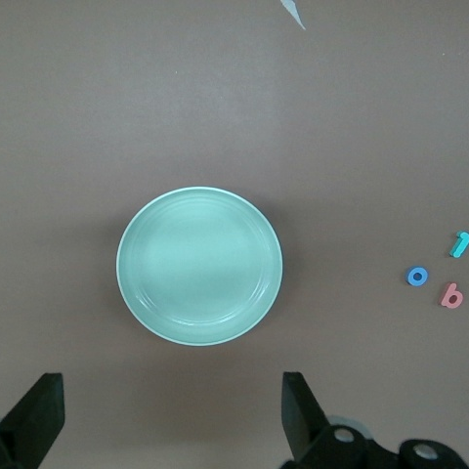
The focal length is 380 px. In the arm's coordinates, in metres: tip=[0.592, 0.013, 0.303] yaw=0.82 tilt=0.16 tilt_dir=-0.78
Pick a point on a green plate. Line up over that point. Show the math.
Green plate: at (200, 264)
Where the gripper would land: (189, 228)
Gap right in the image ≈ 0.013 m
Gap up in the image ≈ -0.044 m
Image right, in the arm's axes = (cos(yaw), sin(yaw)) = (cos(0.82), sin(0.82)) = (0.682, 0.731)
Image up, in the arm's axes = (-sin(yaw), cos(yaw)) = (-0.731, 0.682)
Move = gap right × image right + gap up × image up = 0.013 × (0.682, 0.731) + (-0.044) × (-0.731, 0.682) = (0.041, -0.021) m
Goal = tip + move = (0.592, 0.013) + (0.041, -0.021) = (0.633, -0.008) m
Distance to move = √(0.041² + (-0.021)²) = 0.046 m
Lined up already (within 0.02 m)? 0.046 ≥ 0.02, so no
